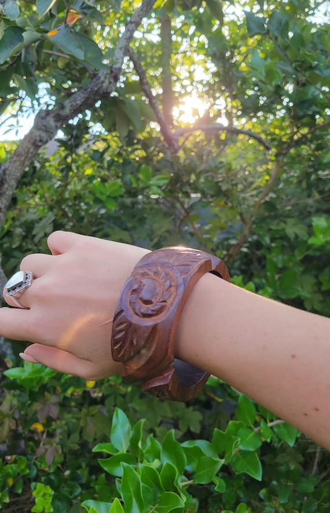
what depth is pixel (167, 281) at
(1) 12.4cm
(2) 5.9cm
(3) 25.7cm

(3) 25.7cm

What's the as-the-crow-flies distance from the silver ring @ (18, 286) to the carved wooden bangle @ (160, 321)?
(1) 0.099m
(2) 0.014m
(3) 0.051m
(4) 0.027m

(1) 0.099m

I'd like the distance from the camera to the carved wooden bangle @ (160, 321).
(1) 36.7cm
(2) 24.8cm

(2) 24.8cm

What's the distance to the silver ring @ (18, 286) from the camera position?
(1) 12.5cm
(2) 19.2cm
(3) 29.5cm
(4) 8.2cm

(3) 29.5cm

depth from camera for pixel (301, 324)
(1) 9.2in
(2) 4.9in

(1) 9.2in

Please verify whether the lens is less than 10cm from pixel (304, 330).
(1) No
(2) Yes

(1) No

